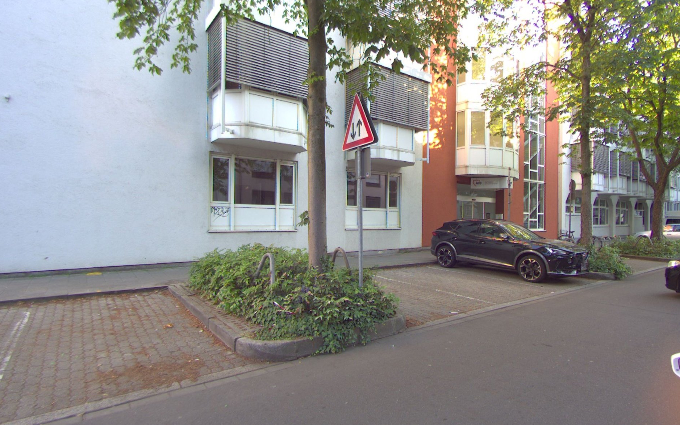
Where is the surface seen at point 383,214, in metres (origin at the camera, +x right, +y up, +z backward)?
(1.67, -0.07, -13.80)

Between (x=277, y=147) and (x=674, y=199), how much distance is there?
50.6 m

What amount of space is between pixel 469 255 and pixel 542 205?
47.9 ft

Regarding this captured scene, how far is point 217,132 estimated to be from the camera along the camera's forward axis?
30.2ft

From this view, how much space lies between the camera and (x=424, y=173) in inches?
609

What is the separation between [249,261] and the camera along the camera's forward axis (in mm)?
5826

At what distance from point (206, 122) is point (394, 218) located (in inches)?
304

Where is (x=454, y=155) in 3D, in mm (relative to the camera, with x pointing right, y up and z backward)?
(5341, 2534, -16651)

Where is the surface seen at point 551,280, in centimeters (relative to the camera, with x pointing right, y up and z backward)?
(536, -166, -896)

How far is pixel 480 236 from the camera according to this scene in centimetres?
1033

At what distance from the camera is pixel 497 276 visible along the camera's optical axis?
9332mm

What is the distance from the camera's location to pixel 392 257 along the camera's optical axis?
38.3 feet

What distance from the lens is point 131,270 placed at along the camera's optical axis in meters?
8.53

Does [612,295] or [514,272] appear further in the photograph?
[514,272]

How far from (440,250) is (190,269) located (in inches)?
302

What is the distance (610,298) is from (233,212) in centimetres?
917

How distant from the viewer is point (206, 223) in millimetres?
9817

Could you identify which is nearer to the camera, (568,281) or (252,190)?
(568,281)

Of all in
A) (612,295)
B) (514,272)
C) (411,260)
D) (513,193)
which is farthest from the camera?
(513,193)

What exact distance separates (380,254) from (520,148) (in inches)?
504

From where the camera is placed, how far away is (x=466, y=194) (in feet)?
59.4

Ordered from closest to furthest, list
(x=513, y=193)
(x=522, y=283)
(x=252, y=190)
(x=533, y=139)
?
(x=522, y=283), (x=252, y=190), (x=513, y=193), (x=533, y=139)
